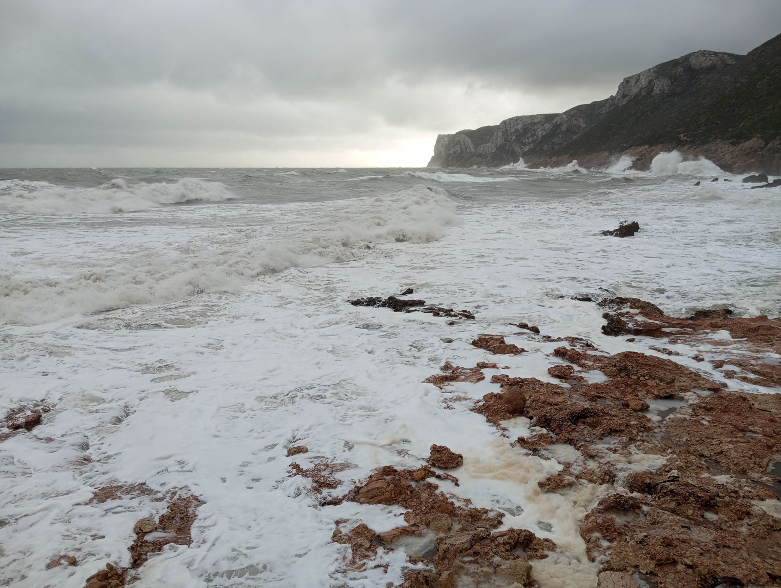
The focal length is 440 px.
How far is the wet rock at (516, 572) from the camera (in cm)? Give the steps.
Edge pixels: (496, 568), (532, 568)
Physical size ≈ 18.2 cm
Size in pixels = 532 - 496 = 36 px
Depth = focal length * physical size / size in pixels = 440 * 18.2 / 36 = 222.4 cm
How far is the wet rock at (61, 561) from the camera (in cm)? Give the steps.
Edge pixels: (46, 564), (77, 560)
Physical size ≈ 17.1 cm
Size in pixels = sqrt((77 - 46)^2 + (564 - 560)^2) = 31 px
Depth = focal length * physical size / size in pixels = 440 * 17.1 / 31 = 242.7 cm
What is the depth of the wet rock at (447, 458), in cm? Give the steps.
Edge pixels: (430, 454), (463, 461)
Physical size ≈ 25.0 cm
Size in pixels = sqrt((463 - 430)^2 + (461 - 454)^2) = 34 px
Depth = focal length * physical size / size in pixels = 440 * 25.0 / 34 = 323.5 cm
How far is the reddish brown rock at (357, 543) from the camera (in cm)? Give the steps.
Edge pixels: (331, 538), (376, 538)
Physical size ≈ 26.0 cm
Size in pixels = 376 - 331 = 45 px
Depth = focal length * physical size / size in pixels = 440 * 26.0 / 45 = 254.2 cm
